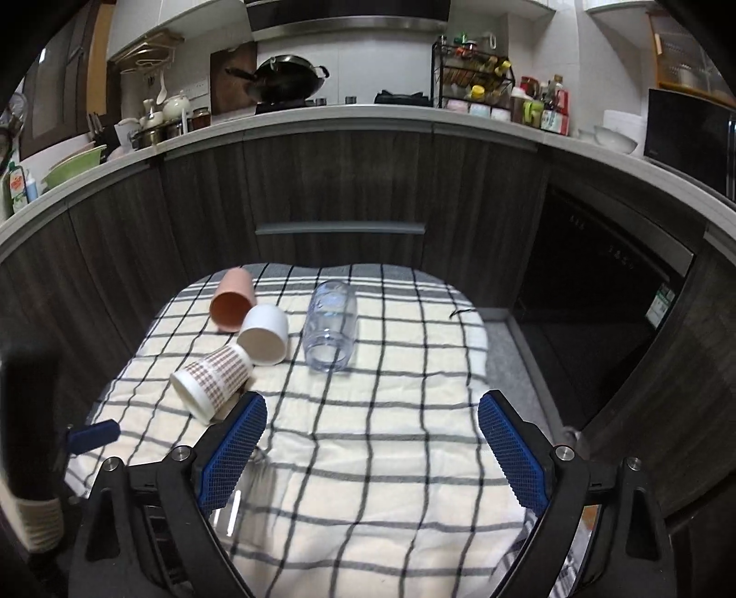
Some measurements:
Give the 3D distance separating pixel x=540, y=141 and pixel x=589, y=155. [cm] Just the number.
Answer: 24.1
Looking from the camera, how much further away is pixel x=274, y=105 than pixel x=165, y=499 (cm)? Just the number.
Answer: 75.0
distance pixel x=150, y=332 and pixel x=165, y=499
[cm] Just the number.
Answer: 49.9
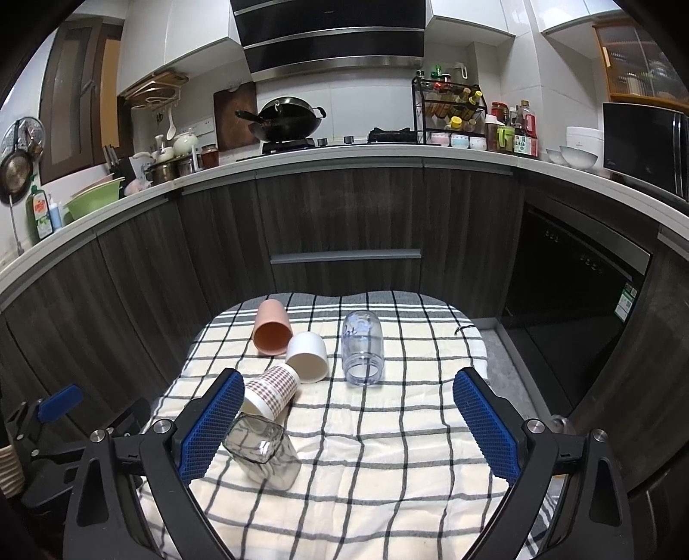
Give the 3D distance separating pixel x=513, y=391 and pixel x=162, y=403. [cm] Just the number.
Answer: 110.1
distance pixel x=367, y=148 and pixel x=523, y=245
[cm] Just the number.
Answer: 66.9
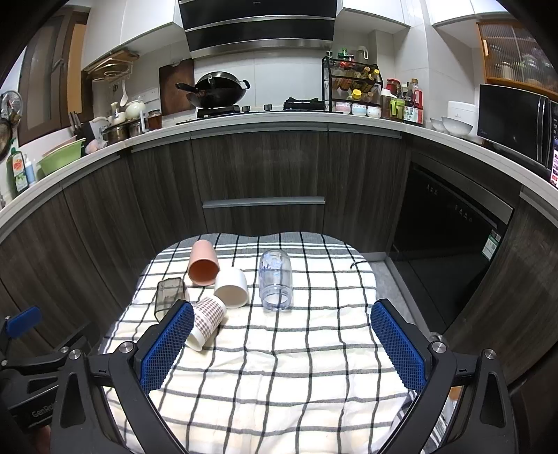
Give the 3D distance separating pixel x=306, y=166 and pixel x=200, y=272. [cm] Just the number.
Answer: 65.1
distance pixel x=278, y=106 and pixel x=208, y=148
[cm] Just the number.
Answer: 67.2
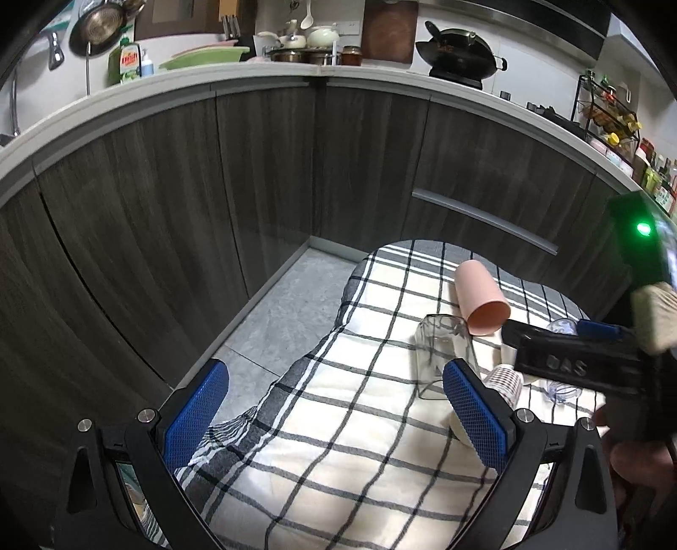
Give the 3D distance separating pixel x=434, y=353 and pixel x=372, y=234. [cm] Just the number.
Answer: 78.5
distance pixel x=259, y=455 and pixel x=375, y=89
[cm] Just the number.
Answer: 91.1
